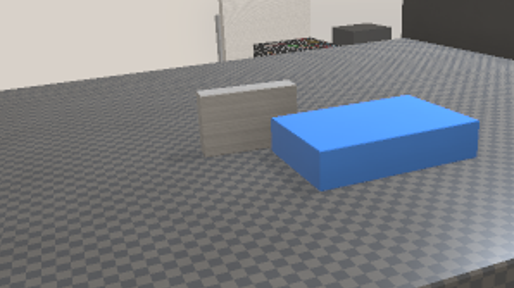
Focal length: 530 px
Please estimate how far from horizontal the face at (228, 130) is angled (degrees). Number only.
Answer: 90
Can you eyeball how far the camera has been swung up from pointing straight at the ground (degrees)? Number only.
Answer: 70
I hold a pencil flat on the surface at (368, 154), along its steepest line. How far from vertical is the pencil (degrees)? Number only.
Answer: 0
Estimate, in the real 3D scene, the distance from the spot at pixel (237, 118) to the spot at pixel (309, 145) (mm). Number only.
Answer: 103
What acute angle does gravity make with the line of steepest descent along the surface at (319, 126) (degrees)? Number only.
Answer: 90
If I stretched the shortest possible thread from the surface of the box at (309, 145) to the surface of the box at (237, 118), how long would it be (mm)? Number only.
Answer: 8
